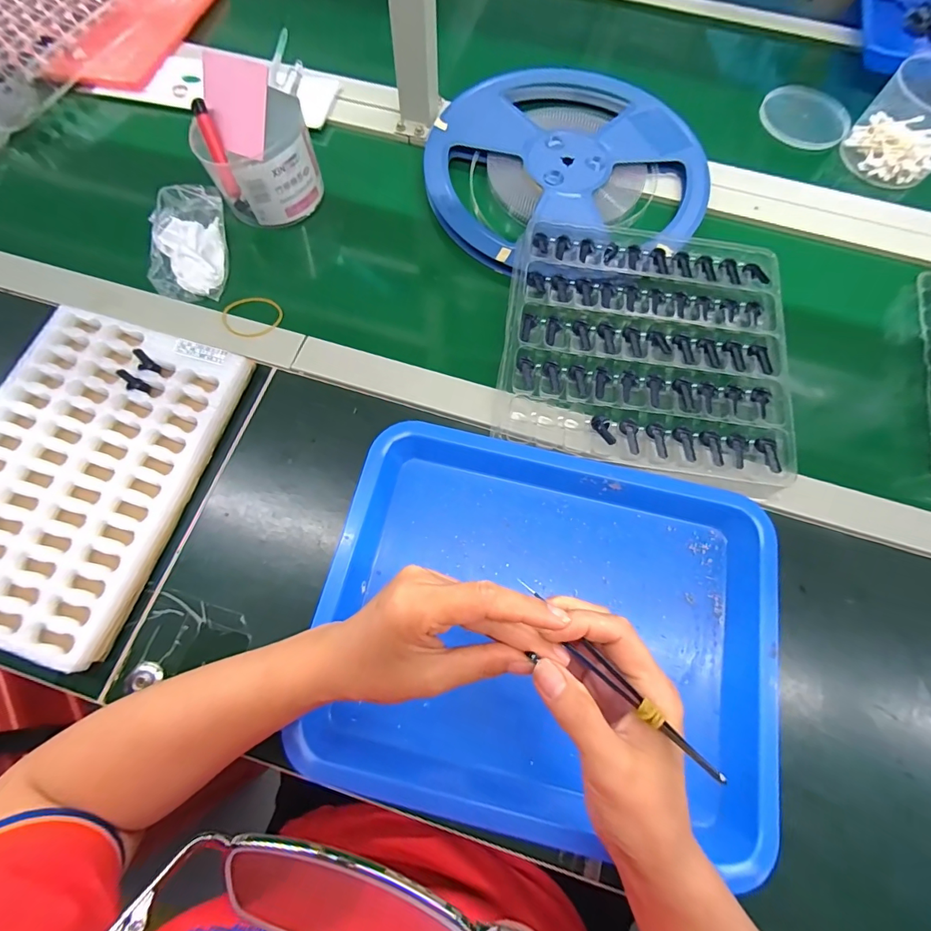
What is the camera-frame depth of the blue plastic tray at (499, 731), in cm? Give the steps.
Opposite edges: (320, 594), (779, 707)
True size parallel to the image plane ≈ 35.9 cm
Size in the image = √((779 − 320)² + (707 − 594)²) = 473 px
Focal length ≈ 430 px
Distance = focal length × true size / size in the image = 430 × 35.9 / 473 = 32.6 cm
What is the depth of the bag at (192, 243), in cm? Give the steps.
Opposite edges: (187, 184), (187, 302)
True size parallel to the image plane ≈ 12.2 cm
Size in the image = 302 − 184 = 118 px
Distance = focal length × true size / size in the image = 430 × 12.2 / 118 = 44.5 cm
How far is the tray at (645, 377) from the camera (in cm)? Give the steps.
Opposite edges: (500, 359), (786, 359)
True size parallel to the image plane ≈ 27.3 cm
Size in the image = 786 − 500 = 286 px
Distance = focal length × true size / size in the image = 430 × 27.3 / 286 = 41.0 cm
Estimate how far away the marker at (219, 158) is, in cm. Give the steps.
Opposite edges: (196, 99), (238, 203)
True size parallel to the image plane ≈ 11.3 cm
Size in the image = √((238 − 196)² + (203 − 99)²) = 112 px
Distance = focal length × true size / size in the image = 430 × 11.3 / 112 = 43.4 cm
